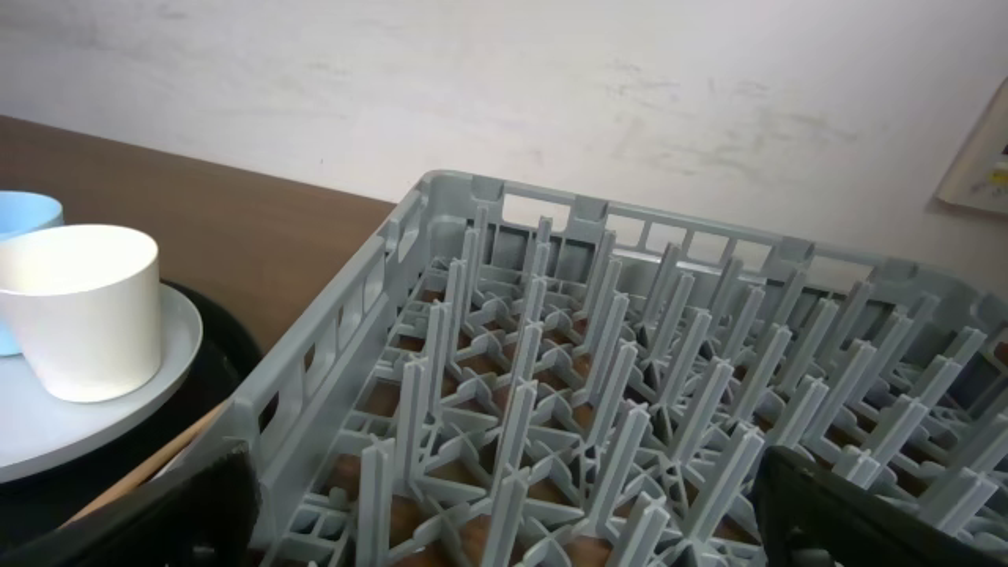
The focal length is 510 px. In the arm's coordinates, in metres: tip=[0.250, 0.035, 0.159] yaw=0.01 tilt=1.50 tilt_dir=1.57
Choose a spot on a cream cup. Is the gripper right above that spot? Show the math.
Cream cup: at (79, 307)
Going straight down, the gripper lands: below the picture
Error right in the picture ≈ -0.201 m
Error up in the picture ≈ 0.149 m
Picture right, in the arm's axes = (cos(yaw), sin(yaw)) = (cos(0.01), sin(0.01)) = (1.000, 0.010)
Picture up, in the arm's axes = (-sin(yaw), cos(yaw)) = (-0.010, 1.000)
Move = error right · picture right + error up · picture up = -0.201 · (1.000, 0.010) + 0.149 · (-0.010, 1.000) = (-0.202, 0.147) m
Goal = tip + move = (0.250, 0.035) + (-0.202, 0.147) = (0.048, 0.182) m
Length of the move = √((-0.202)² + 0.147²) = 0.250 m
Lined up (within 0.02 m)? 0.250 ≥ 0.02, so no
